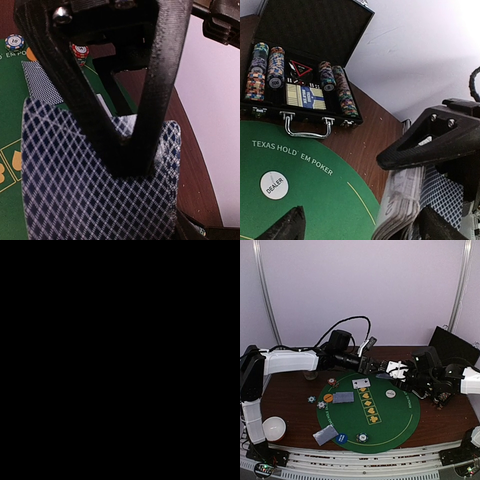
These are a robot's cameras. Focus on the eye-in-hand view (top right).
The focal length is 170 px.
- forward end effector travel left to the open black case at pixel (298, 77): 339 mm
- fingertip centering move for the open black case at pixel (298, 77): left 154 mm, up 36 mm
